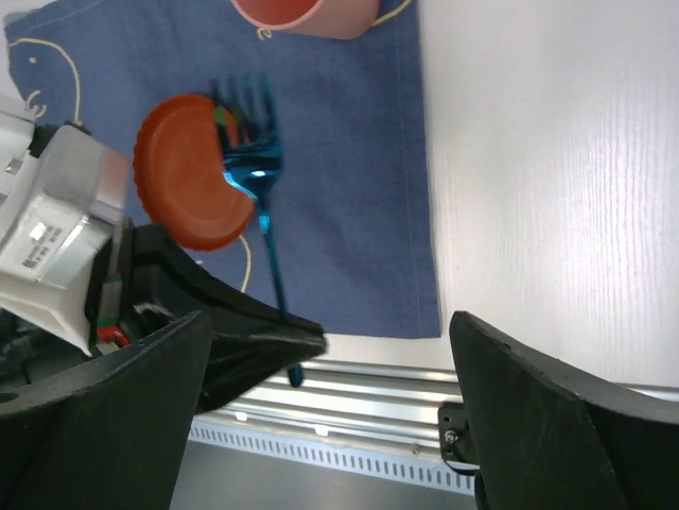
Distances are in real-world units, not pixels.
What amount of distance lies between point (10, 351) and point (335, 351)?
34.9cm

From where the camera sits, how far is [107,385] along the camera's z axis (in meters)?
0.081

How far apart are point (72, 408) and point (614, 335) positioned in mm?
422

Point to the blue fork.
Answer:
(260, 175)

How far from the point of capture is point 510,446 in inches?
3.87

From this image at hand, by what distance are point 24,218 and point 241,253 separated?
1.225 ft

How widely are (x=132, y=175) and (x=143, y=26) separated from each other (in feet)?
0.569

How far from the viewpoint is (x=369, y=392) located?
0.489 m

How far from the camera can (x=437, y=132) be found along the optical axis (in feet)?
1.240

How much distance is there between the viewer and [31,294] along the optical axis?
0.473 feet

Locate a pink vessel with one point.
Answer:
(308, 13)

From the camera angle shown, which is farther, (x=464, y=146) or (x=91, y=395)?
(x=464, y=146)

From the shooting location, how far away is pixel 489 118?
35.9 cm

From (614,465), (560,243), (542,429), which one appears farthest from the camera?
(560,243)

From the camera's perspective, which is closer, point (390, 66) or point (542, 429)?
point (542, 429)

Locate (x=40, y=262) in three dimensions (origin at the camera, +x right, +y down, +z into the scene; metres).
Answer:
(-0.101, 0.001, 0.139)

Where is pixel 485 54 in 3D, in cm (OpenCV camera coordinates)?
(12.3, -17.1, 34.6)

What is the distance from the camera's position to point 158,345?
105 millimetres

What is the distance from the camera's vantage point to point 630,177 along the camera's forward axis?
33.2 cm
